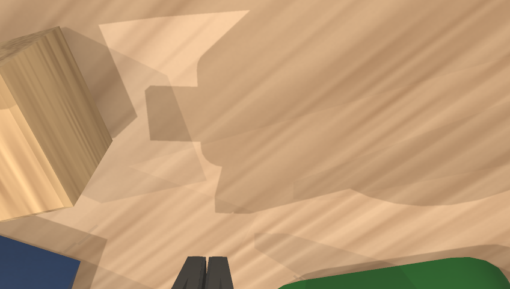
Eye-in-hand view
State the up/down offset of the block at pixel (45, 126) from the gripper's pointing line in the gripper frame. Measure in metres.
Up 0.037 m
In which direction and by how much should the end effector translate sideways to align with the block at pixel (45, 126) in metres?
Left 0.027 m
Robot: what's my move to pixel (411, 46) in my own frame, on all axes in metres?
Right 0.044 m, up 0.046 m and forward 0.016 m
In this wrist-cam shot, is pixel (316, 9) on the left or the right side of the fingers?
Right
